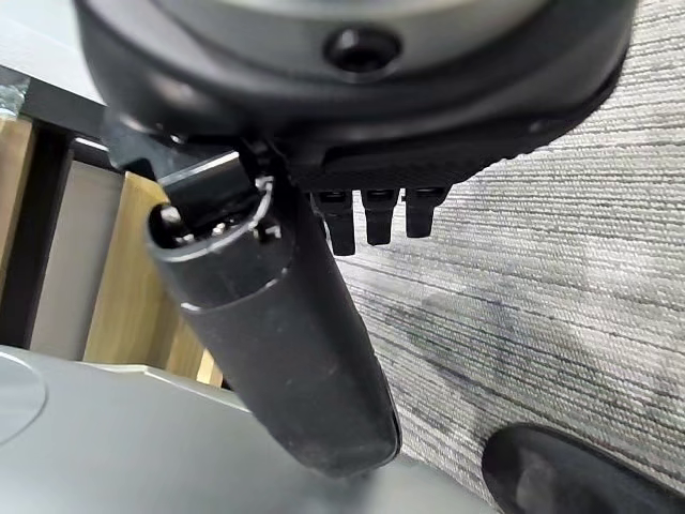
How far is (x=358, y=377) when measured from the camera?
0.078m

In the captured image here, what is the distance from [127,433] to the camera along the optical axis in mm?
86

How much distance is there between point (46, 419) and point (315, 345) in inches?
2.74

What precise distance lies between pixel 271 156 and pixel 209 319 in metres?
0.033

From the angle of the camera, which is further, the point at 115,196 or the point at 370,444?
the point at 115,196

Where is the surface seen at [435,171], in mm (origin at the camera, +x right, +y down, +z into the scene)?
(20, -20, 68)

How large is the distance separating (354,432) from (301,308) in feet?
0.141

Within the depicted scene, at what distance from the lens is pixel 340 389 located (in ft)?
0.249

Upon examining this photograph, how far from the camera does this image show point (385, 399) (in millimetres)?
91

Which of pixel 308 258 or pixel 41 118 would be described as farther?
pixel 41 118

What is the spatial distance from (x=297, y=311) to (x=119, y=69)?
47mm

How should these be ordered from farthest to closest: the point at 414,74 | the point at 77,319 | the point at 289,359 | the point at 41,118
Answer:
the point at 77,319, the point at 41,118, the point at 289,359, the point at 414,74

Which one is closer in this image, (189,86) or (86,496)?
(189,86)

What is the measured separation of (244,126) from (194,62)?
11 mm

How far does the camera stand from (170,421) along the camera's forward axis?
9.6cm

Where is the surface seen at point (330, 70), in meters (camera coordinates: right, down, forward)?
(-0.001, -0.027, 0.045)

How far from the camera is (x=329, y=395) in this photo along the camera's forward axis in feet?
0.250

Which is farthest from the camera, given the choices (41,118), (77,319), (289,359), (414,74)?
(77,319)

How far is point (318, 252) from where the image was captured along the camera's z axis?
69mm

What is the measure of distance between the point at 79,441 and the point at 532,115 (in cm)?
11.7

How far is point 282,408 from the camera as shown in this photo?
77 millimetres

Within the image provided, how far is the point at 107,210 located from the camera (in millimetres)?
542

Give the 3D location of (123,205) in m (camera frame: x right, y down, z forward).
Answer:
(-0.346, -0.099, 0.521)
